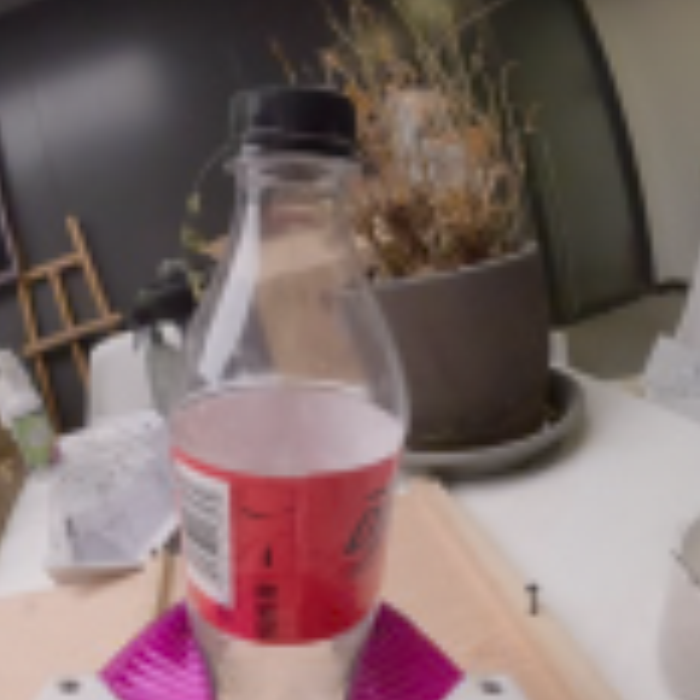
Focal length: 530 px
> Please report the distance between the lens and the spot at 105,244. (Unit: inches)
89.8 in
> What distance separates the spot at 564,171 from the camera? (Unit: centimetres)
317.5 cm
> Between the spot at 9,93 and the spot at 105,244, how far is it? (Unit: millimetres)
1011 mm
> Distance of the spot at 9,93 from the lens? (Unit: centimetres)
199.9 cm
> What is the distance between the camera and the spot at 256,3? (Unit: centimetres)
232.6 cm
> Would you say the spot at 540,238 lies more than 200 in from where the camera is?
No
